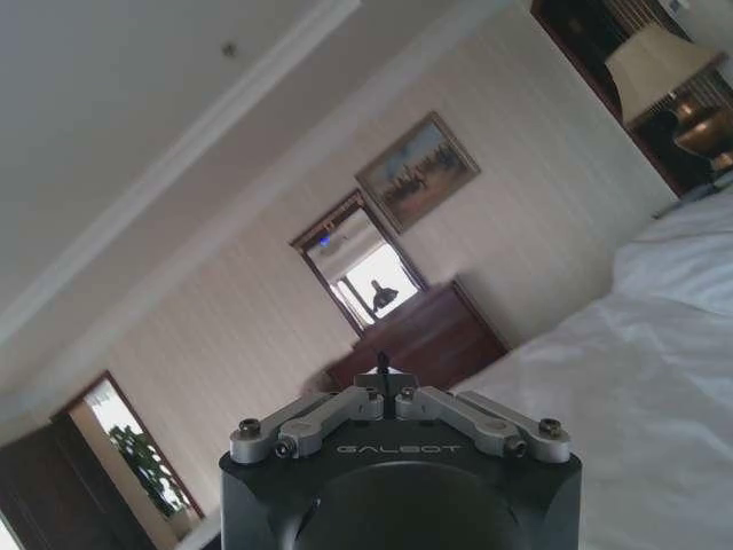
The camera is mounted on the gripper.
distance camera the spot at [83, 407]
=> about 466.5 cm
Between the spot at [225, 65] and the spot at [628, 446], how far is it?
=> about 258.2 cm
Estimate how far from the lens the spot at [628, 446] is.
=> about 70.3 cm
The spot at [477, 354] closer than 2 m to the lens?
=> no
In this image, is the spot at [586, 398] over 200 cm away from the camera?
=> no
